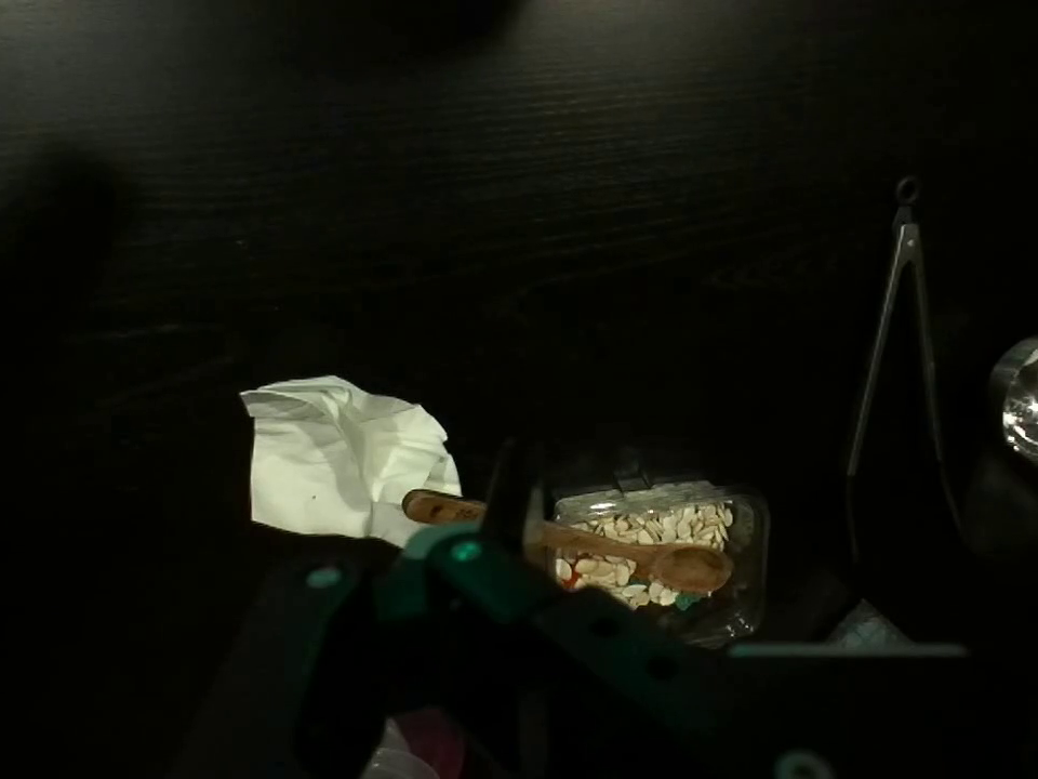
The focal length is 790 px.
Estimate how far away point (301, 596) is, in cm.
10.4
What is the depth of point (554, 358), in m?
0.609
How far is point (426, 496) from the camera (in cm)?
56.1
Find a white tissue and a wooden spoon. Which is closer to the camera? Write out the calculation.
White tissue: at (348, 441), depth ≈ 53.5 cm
Wooden spoon: at (689, 566), depth ≈ 64.8 cm
Comparison: 53.5 < 64.8
Closer: white tissue
